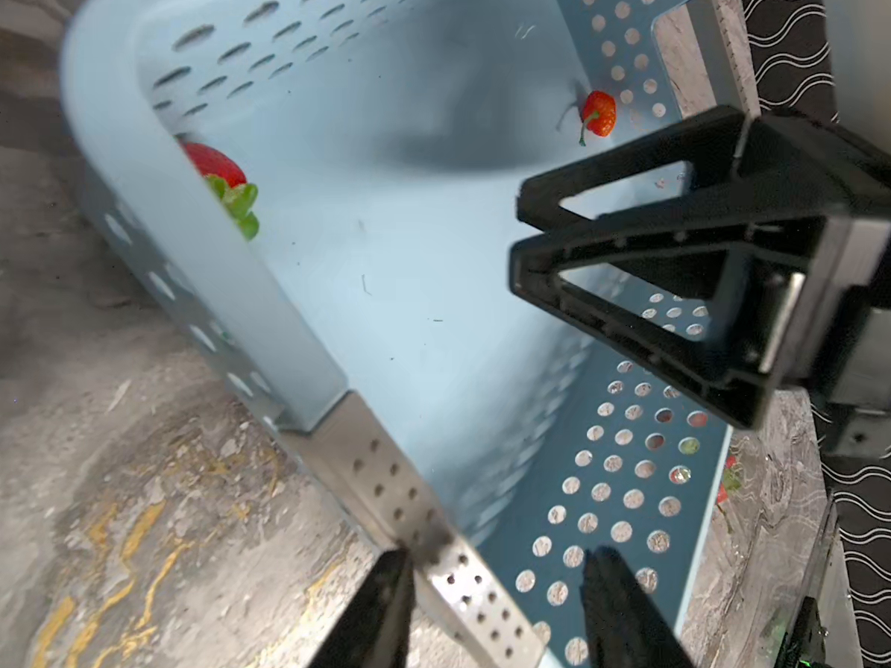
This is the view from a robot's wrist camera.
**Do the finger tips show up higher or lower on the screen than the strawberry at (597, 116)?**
lower

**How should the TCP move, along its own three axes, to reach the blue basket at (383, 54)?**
4.8 cm to the left, then 7.9 cm up, then 15.5 cm forward

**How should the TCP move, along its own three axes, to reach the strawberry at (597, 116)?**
5.6 cm to the right, then 4.3 cm up, then 25.4 cm forward

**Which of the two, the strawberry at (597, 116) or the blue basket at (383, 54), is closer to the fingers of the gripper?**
the blue basket

